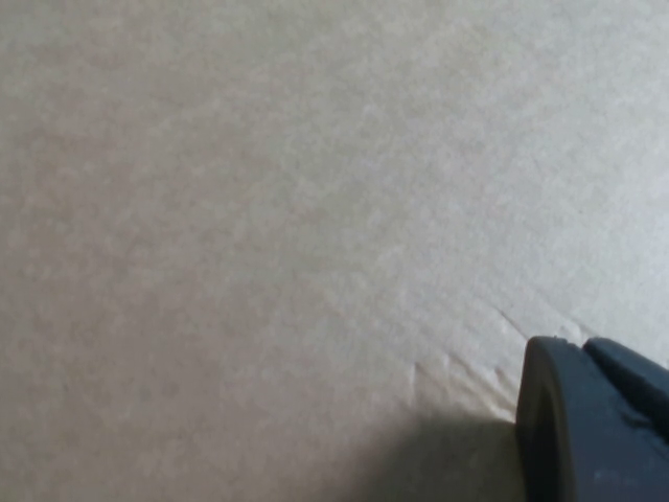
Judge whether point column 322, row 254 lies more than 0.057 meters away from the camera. Yep
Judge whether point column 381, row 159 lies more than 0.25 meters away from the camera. Nope
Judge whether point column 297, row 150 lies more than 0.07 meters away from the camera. Yep
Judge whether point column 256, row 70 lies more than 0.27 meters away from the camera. Nope
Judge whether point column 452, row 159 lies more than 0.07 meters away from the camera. Yep
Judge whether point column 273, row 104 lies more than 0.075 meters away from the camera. Yep
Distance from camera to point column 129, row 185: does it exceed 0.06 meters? Yep
